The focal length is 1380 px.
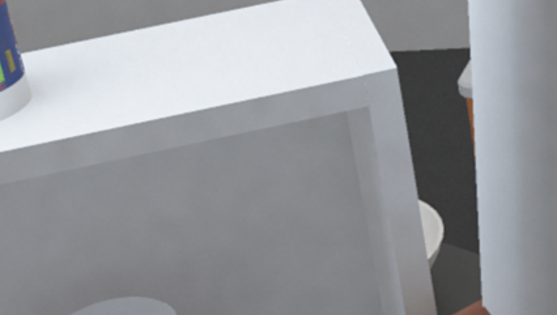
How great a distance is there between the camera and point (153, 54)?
2.608 feet

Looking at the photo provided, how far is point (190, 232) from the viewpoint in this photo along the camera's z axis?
0.894 meters

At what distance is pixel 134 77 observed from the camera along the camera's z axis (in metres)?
0.764

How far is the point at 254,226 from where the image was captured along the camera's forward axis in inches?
35.33

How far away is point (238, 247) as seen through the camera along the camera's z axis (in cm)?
90.2

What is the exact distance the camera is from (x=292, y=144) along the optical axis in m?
0.878

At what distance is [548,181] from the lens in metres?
0.622

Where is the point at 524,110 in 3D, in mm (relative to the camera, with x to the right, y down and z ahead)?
(110, -21, 608)

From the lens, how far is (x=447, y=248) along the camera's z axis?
3.521 feet

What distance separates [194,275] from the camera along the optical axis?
2.975 ft
